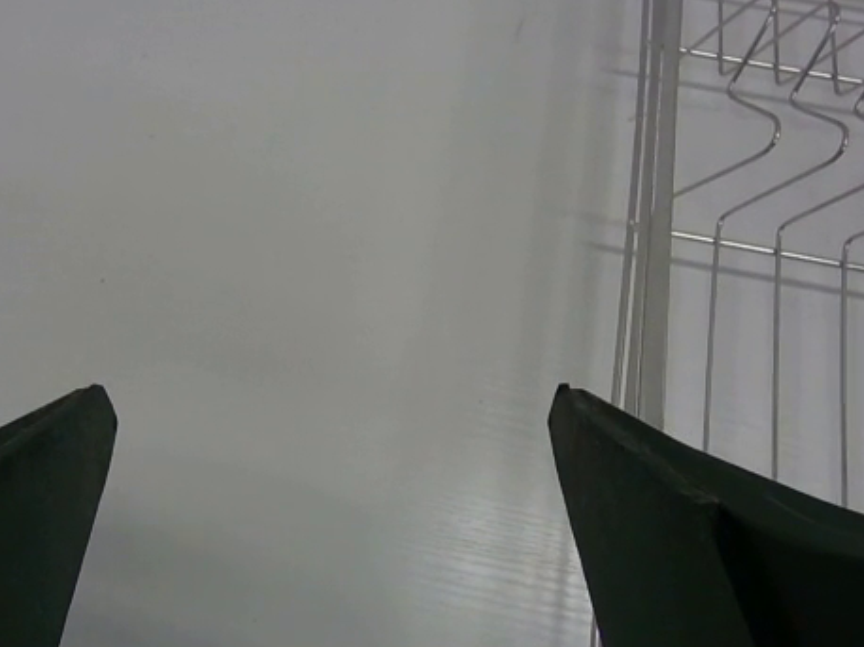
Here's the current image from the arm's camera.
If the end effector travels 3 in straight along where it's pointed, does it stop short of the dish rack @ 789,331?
yes
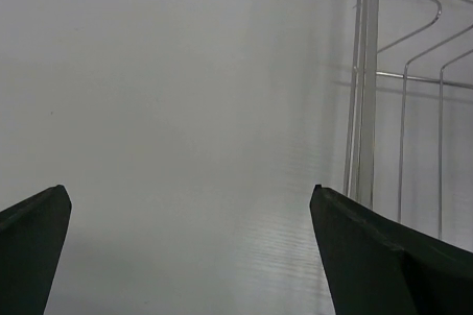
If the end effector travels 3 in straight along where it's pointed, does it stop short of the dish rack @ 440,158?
yes
